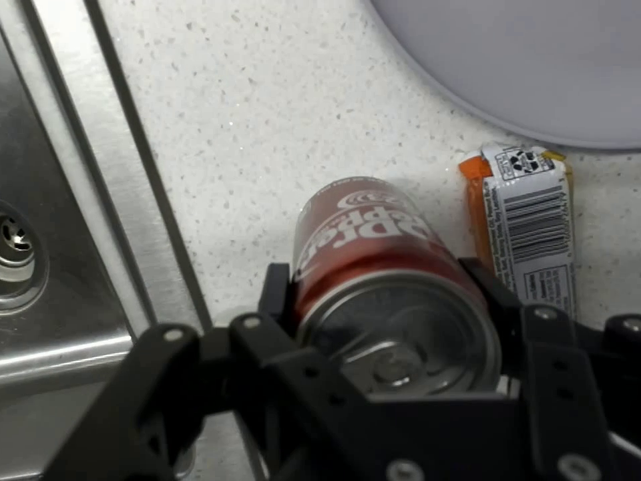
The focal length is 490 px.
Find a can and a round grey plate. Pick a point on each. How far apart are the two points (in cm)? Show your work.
Can: pixel (390, 306), depth ≈ 13.2 cm
Round grey plate: pixel (577, 71), depth ≈ 21.4 cm
Difference across the image ≈ 13.5 cm
Depth difference = 21.4 - 13.2 = 8.2 cm
Straight-line distance = √(difference across the image² + depth difference²) = √(13.5² + 8.2²) = 15.8 cm
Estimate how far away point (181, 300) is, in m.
0.273
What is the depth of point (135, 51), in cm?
22.9
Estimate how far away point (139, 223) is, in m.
0.258
